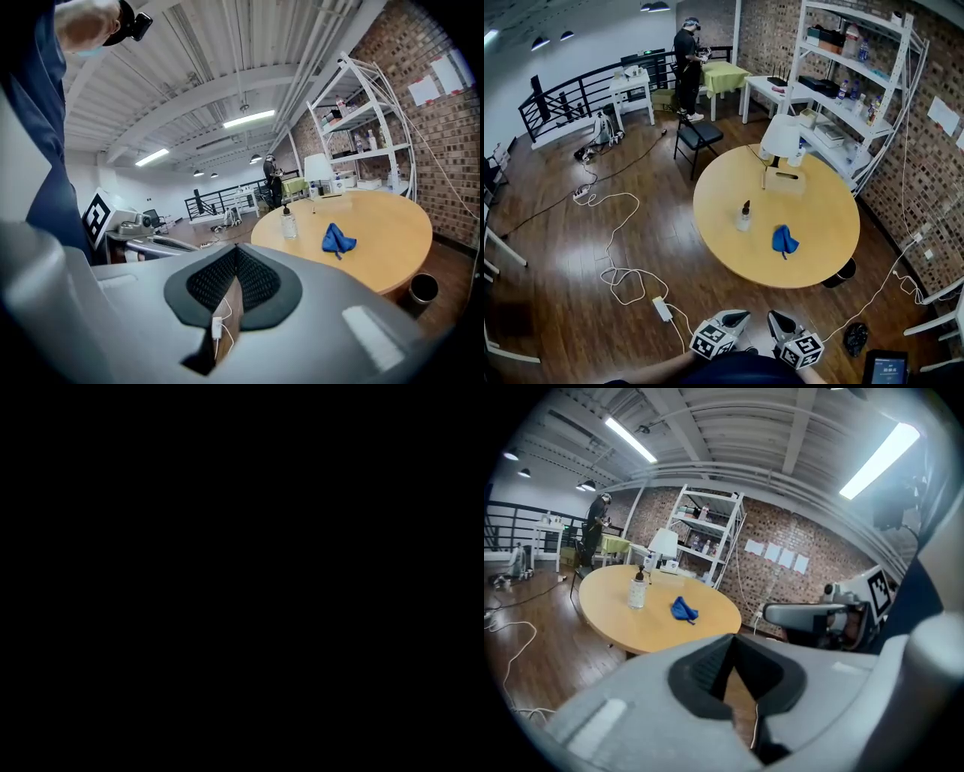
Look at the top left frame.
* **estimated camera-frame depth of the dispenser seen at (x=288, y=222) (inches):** 18.4
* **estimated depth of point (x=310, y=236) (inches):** 17.0
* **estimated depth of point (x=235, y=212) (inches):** 128.4
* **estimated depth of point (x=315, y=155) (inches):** 25.4
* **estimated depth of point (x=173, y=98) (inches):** 64.0
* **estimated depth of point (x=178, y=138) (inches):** 129.9
